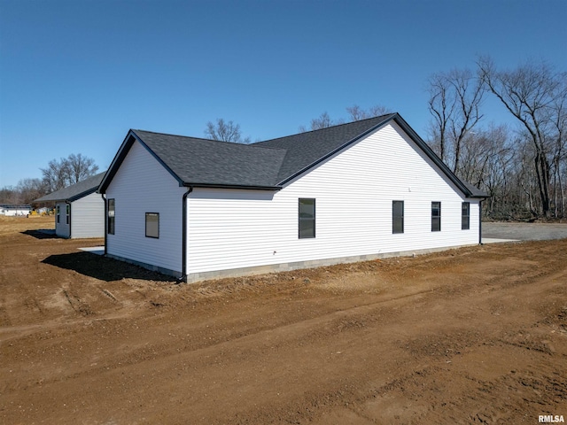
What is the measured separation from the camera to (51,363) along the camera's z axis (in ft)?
17.6

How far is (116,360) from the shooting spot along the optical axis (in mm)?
5418

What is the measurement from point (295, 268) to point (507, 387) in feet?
29.2

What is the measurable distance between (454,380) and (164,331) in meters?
4.78

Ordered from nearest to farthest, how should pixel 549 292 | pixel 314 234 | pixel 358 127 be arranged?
1. pixel 549 292
2. pixel 314 234
3. pixel 358 127

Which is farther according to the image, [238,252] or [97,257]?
[97,257]

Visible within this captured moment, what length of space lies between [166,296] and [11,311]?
3.24 meters

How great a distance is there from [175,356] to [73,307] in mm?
4265

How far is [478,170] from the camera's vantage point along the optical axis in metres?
47.1

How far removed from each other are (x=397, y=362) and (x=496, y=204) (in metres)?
49.4

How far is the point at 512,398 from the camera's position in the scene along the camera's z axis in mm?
4293

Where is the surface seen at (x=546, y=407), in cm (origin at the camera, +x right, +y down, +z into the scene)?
(287, 213, 409)

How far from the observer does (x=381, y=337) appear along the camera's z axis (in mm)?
6395

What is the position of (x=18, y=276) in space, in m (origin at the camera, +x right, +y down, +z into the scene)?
(-8.74, 2.12, 12.36)

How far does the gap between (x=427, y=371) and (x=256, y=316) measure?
367 centimetres

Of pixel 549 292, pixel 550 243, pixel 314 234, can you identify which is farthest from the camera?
pixel 550 243

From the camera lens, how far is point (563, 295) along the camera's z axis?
9578mm

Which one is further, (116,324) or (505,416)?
(116,324)

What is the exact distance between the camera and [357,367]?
5148 millimetres

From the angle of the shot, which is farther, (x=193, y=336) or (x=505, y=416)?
(x=193, y=336)

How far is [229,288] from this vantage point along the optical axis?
10250 mm

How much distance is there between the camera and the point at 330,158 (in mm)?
14172

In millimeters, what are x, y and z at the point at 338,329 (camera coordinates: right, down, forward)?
(1007, 2135, 6824)
